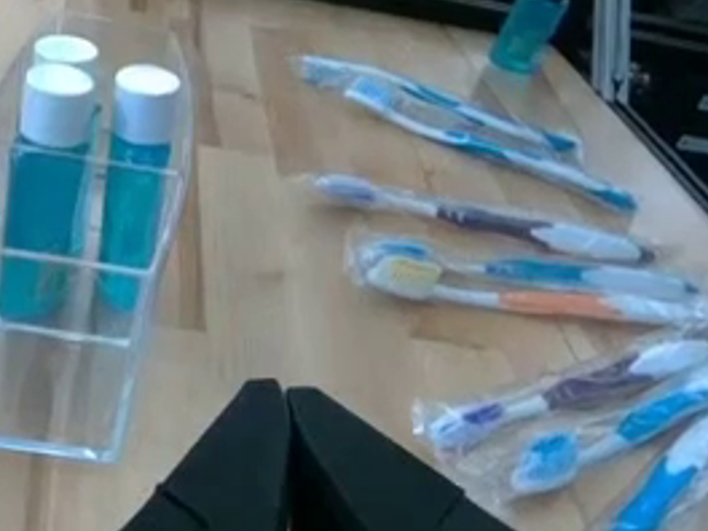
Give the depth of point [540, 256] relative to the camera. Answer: about 47.7 cm
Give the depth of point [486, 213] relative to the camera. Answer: about 48.5 cm
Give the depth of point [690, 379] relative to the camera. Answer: about 40.4 cm
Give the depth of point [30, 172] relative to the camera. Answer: about 28.2 cm
